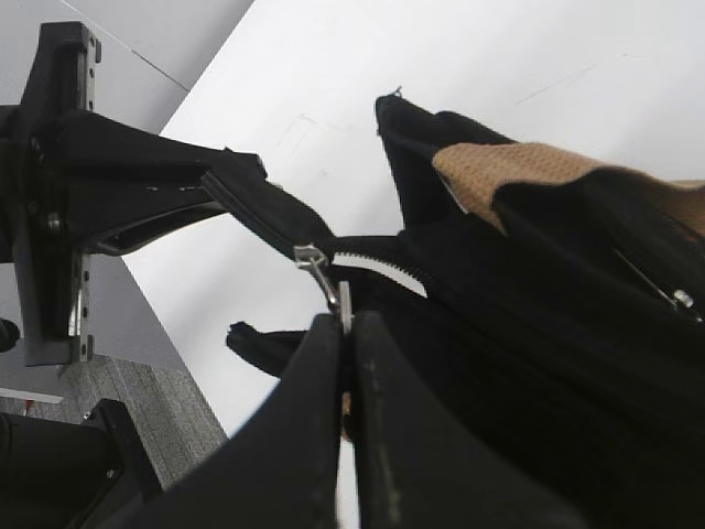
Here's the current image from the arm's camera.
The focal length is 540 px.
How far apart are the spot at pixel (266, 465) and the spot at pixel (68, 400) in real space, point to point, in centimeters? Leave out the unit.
216.9

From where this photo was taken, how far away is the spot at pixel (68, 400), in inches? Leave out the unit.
75.6

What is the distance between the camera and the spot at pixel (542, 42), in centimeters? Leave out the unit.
39.5

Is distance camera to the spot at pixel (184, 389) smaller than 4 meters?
Yes

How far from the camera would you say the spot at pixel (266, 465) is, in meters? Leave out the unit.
0.066

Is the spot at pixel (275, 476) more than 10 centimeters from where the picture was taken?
No

